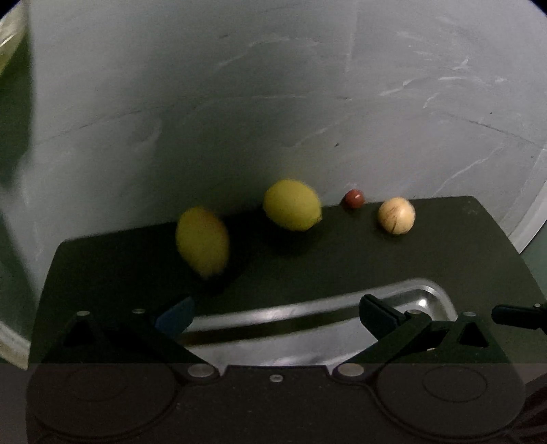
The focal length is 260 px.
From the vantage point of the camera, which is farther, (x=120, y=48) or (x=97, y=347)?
(x=120, y=48)

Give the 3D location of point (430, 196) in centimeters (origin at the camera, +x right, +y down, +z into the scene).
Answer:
(24.1, -5.6, 34.2)

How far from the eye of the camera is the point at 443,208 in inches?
12.97

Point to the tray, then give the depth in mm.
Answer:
(427, 293), 216 mm

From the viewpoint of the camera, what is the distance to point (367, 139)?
0.836 ft

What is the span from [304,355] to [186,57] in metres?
0.260

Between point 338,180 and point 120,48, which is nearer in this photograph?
point 120,48

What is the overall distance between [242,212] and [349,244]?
0.126 metres

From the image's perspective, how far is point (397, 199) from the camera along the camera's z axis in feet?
0.904

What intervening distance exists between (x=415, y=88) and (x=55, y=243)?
48.8 centimetres

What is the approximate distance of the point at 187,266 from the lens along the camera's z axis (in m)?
0.245

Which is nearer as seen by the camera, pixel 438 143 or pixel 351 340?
pixel 351 340

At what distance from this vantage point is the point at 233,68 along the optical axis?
0.180 m

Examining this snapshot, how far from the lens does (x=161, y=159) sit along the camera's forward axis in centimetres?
22.5

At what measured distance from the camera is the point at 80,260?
23.9cm

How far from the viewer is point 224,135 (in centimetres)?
22.4

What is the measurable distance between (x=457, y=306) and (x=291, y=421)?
0.264 meters

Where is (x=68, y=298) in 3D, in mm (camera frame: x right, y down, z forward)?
(-221, 70, 203)
